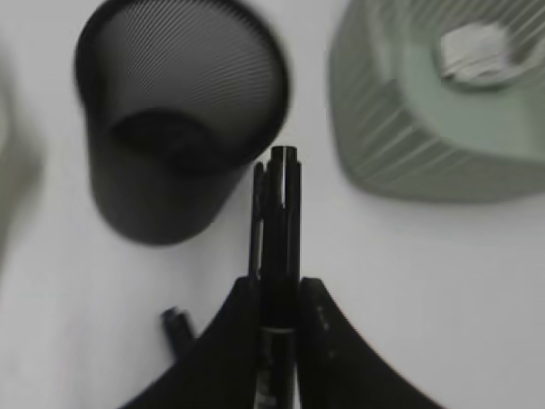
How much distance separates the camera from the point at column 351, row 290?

27.4 cm

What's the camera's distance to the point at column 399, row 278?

28.7 cm

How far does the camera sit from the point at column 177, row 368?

7.7 cm

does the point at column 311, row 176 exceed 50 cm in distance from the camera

nope

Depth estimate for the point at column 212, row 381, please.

7.3 cm

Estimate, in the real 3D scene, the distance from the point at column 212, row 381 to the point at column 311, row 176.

22.3 cm

